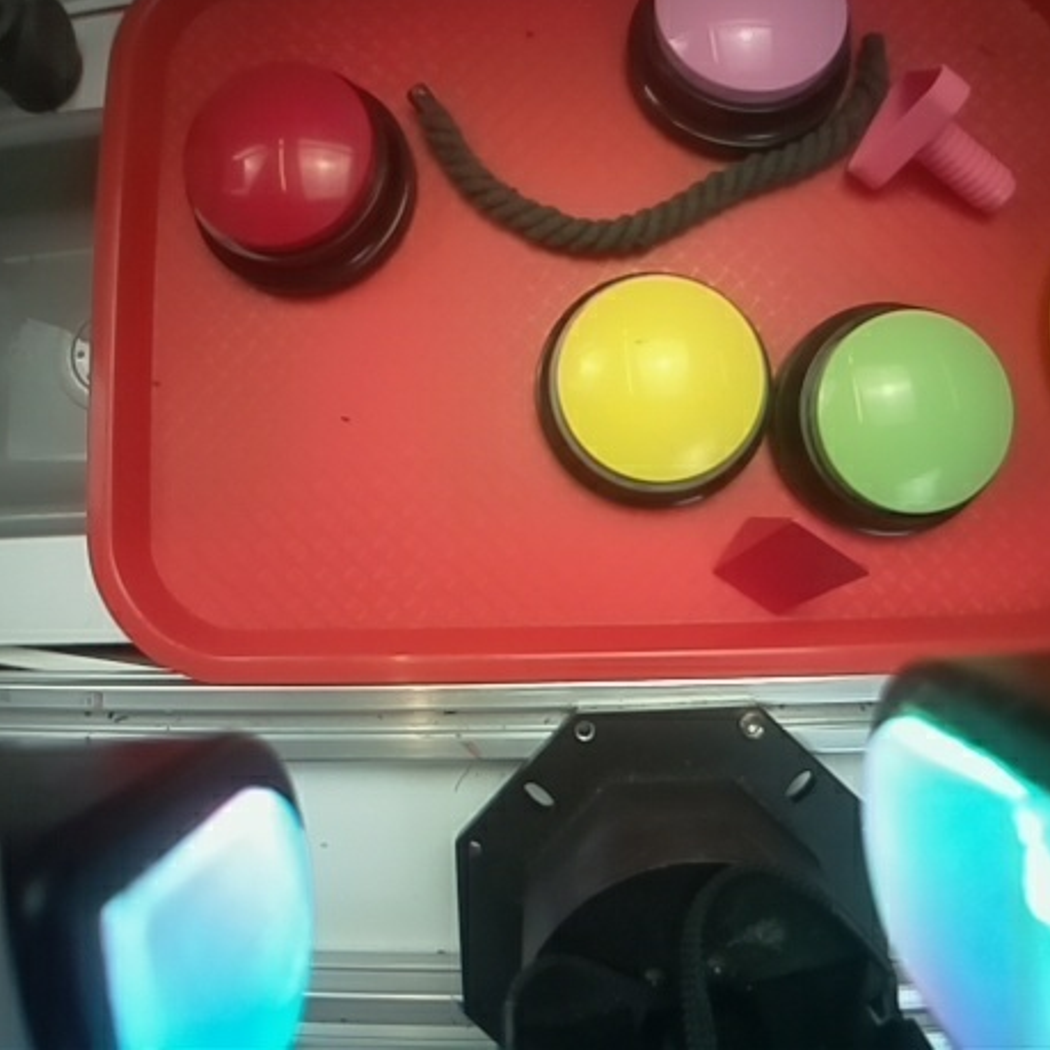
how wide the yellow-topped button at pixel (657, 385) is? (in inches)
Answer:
About 3.0 inches.
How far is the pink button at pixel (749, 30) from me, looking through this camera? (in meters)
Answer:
0.260 meters.
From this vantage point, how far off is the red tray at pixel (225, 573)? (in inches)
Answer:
11.5 inches.
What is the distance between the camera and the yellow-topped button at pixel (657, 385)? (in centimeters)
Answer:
The camera is 26.2 centimeters from the yellow-topped button at pixel (657, 385).
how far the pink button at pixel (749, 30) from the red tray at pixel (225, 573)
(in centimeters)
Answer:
28.1 centimeters or so.
